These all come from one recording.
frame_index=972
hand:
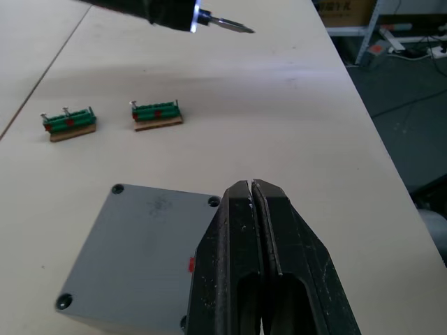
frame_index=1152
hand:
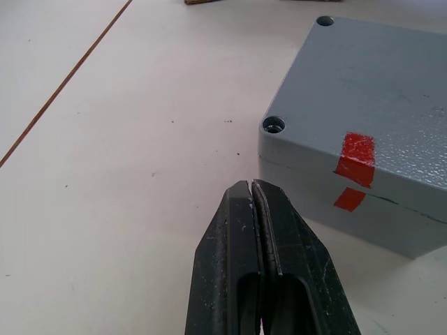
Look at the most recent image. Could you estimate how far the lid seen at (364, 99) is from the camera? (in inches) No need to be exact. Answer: 4 inches
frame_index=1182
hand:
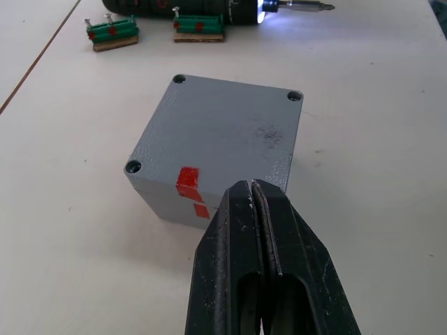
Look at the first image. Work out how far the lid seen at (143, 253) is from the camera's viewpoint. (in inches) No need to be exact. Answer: 6 inches
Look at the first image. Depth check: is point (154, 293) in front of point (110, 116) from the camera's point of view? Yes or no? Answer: yes
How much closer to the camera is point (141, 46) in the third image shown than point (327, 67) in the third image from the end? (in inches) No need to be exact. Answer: 3 inches
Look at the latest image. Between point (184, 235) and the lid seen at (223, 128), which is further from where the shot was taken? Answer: point (184, 235)
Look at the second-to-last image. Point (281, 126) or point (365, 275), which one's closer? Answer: point (281, 126)
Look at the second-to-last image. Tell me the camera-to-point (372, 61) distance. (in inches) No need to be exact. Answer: 4 inches
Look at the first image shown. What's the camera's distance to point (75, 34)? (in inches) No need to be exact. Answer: 16 inches
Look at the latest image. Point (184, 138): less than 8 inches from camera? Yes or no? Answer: yes
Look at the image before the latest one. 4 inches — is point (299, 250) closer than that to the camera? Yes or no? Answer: yes
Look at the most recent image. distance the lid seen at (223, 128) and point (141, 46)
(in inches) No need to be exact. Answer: 7 inches
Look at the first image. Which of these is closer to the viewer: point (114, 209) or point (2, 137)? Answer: point (114, 209)
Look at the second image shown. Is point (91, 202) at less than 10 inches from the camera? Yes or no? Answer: yes
